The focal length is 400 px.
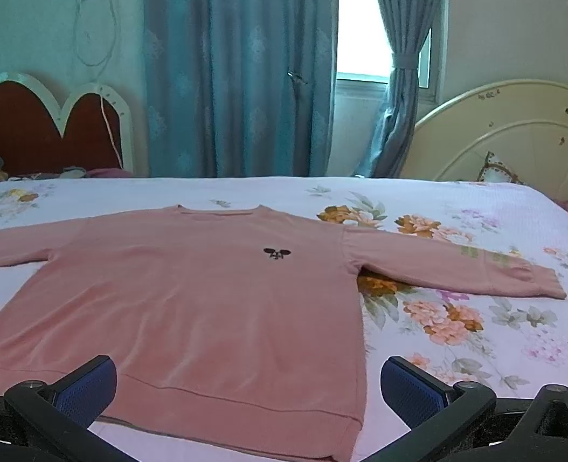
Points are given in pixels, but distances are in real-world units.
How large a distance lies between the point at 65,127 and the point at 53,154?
158 millimetres

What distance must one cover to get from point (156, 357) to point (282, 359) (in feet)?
0.42

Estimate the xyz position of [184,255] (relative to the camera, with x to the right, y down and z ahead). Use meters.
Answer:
(-0.149, 0.036, 0.588)

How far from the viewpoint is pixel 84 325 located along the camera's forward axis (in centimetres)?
41.1

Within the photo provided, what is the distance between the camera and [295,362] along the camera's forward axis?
377mm

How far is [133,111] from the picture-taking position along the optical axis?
1.74 metres

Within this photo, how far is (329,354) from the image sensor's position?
0.39 meters

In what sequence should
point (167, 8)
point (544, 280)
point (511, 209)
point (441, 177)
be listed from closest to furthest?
point (544, 280), point (511, 209), point (167, 8), point (441, 177)

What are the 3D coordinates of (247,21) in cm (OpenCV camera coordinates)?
(-13.7, -88.7, 152.3)

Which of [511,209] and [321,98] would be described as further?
[321,98]

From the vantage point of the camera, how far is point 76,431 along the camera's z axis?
0.06 meters

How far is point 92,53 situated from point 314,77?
41.42 inches

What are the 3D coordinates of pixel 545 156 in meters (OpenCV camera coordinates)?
(1.308, -0.395, 1.669)

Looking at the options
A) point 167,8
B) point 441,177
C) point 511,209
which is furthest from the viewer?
point 441,177

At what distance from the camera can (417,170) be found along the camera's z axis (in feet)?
5.80

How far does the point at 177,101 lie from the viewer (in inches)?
65.19

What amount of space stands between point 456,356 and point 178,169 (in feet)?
5.20

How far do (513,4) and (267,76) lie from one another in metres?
1.27

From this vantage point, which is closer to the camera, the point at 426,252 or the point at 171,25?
the point at 426,252

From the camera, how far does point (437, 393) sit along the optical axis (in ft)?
0.30

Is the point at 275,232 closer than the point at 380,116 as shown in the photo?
Yes

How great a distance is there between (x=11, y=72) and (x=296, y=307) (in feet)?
6.74

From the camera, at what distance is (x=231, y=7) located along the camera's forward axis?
1.50 metres
